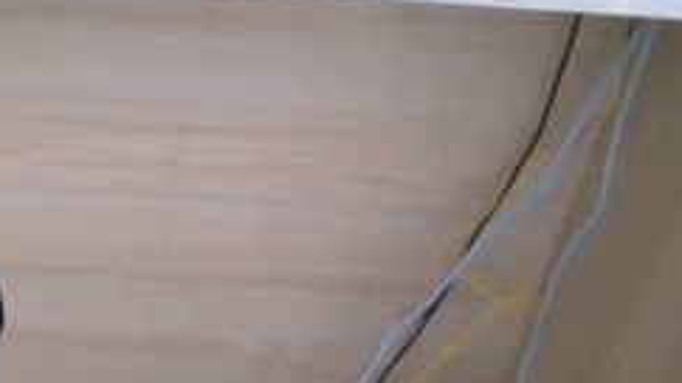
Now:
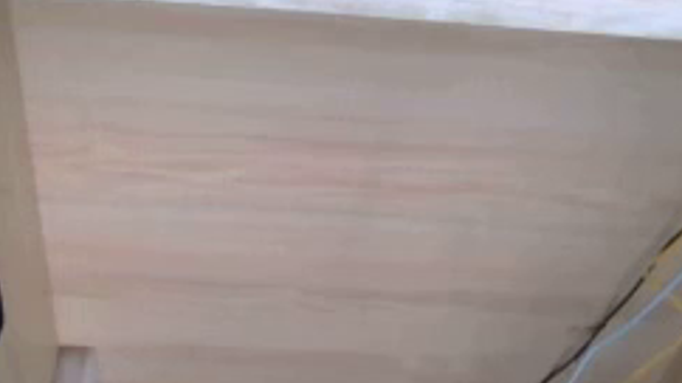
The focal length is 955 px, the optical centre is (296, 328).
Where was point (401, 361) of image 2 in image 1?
[240, 346]
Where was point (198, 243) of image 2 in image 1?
[12, 225]
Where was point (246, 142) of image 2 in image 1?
[38, 122]
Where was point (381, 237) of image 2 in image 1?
[193, 219]
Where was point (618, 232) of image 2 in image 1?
[428, 214]
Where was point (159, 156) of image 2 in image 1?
out of view
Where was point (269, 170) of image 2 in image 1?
[67, 151]
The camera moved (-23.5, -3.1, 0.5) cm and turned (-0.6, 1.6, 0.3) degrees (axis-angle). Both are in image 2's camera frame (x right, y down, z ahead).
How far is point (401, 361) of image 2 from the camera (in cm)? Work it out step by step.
Same point in image 1: (240, 346)
Lens distortion: small
Corrected for the turn = (240, 346) rotated by (0.6, -1.6, -0.3) degrees = (213, 336)
Disparity in x = 213 - 401 = -188 px
Pixels from centre = 213 - 296 = -83 px
Depth = (focal length * move right - pixels from centre * move ahead) / disparity = (955 * (-23.5) - (-83) * 0.5) / (-188) = (-22442.5 - (-41.5)) / (-188) = -22401 / (-188) = 119.2 cm
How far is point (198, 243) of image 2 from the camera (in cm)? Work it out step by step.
Same point in image 1: (12, 225)
Lens distortion: small
Corrected for the turn = (12, 225) rotated by (0.6, -1.6, -0.3) degrees = (-18, 215)
Disparity in x = -18 - 198 = -216 px
Pixels from centre = -18 - 296 = -314 px
Depth = (focal length * move right - pixels from centre * move ahead) / disparity = (955 * (-23.5) - (-314) * 0.5) / (-216) = (-22442.5 - (-157)) / (-216) = -22285.5 / (-216) = 103.2 cm
